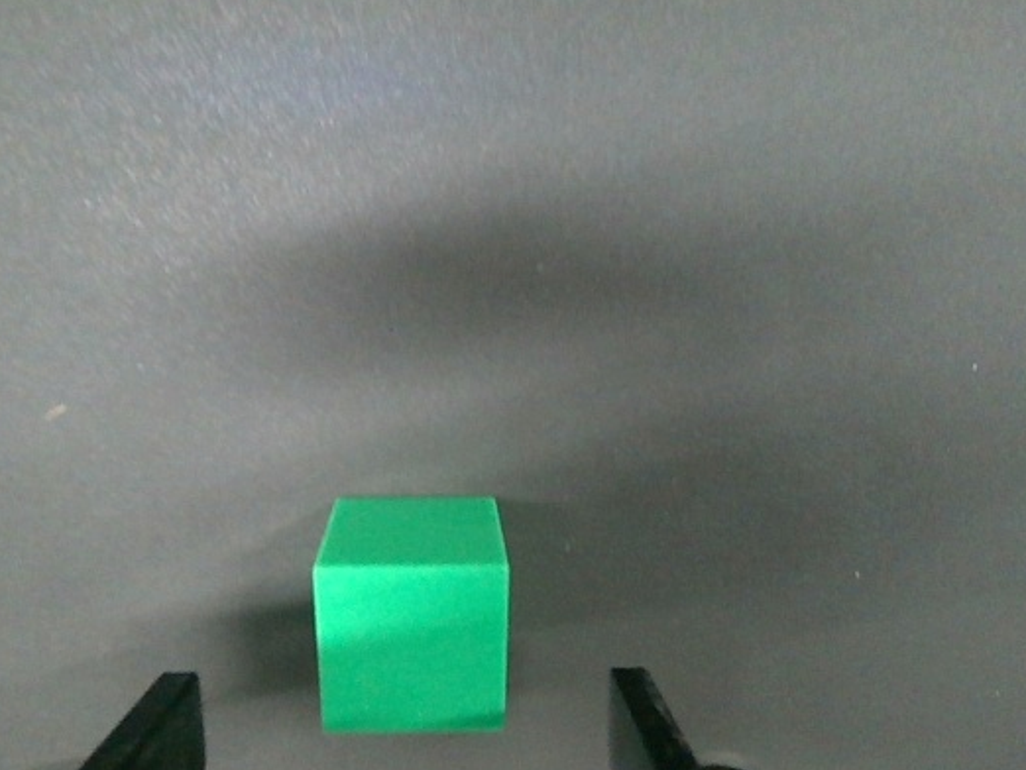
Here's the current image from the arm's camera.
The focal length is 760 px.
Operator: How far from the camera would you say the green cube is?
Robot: 13.6 cm.
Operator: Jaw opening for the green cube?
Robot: 3.5 cm.
